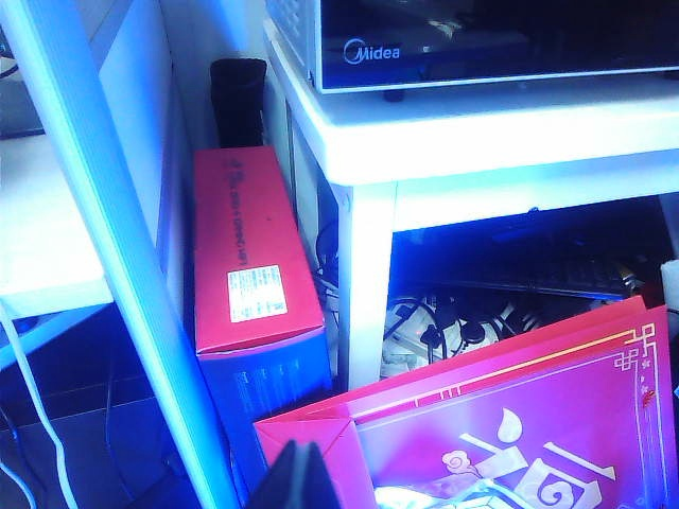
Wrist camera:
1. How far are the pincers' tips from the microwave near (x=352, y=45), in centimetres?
It's 28.2 cm.
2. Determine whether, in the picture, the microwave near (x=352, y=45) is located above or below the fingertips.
In the picture, the microwave near (x=352, y=45) is above the fingertips.
